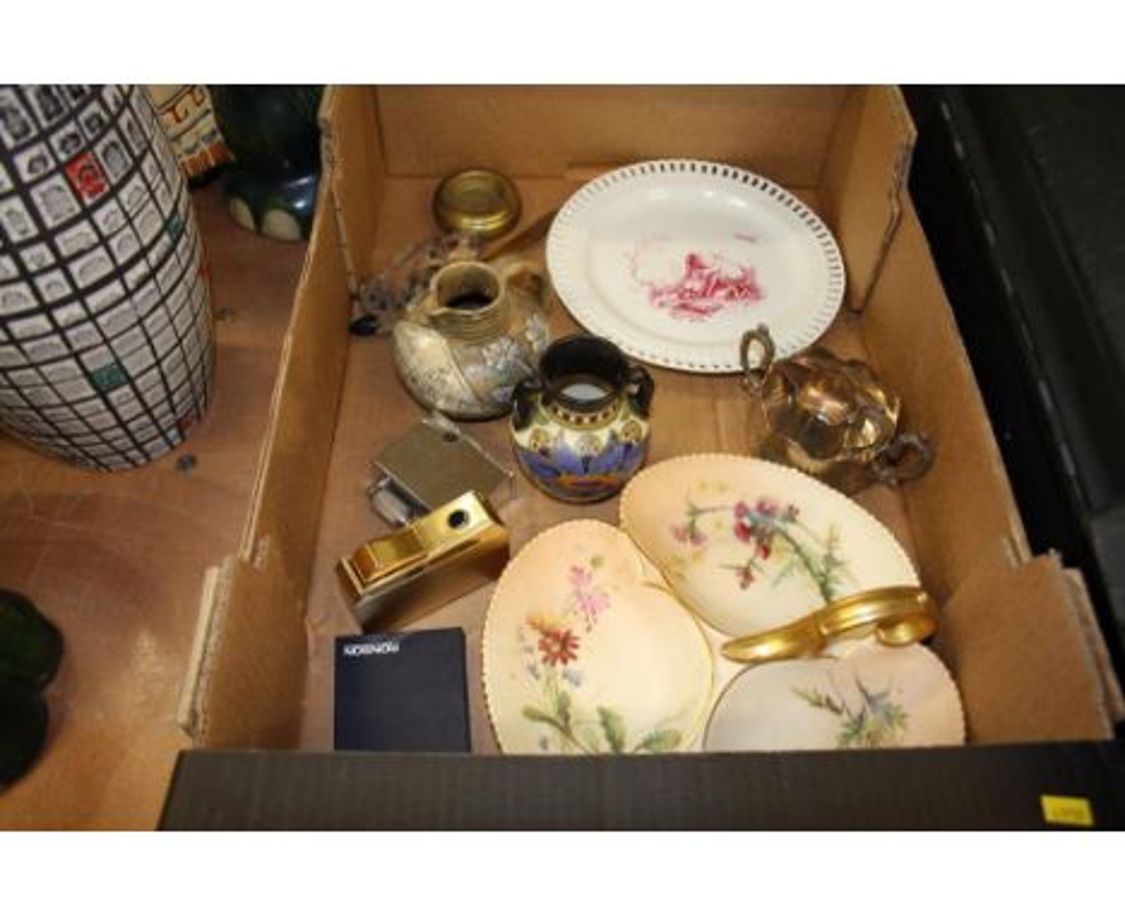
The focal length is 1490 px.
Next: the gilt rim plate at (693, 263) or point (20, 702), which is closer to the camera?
point (20, 702)
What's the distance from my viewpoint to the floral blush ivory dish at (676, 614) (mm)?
836
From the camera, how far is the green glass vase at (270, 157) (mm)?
960
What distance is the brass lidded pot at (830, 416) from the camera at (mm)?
878
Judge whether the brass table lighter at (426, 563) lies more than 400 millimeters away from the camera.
yes
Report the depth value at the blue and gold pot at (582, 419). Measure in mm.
816
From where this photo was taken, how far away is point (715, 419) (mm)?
920
